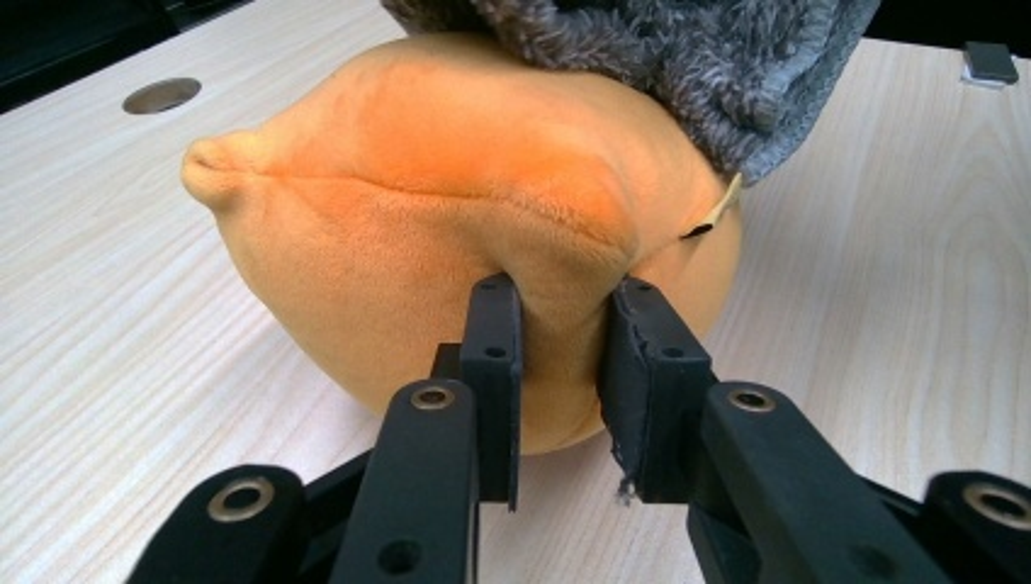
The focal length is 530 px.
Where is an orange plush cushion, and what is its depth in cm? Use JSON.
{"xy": [460, 166], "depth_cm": 11.0}
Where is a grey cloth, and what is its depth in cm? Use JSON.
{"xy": [735, 62], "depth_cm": 12.6}
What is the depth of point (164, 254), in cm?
23.9
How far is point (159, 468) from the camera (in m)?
0.169
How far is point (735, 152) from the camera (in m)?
0.132
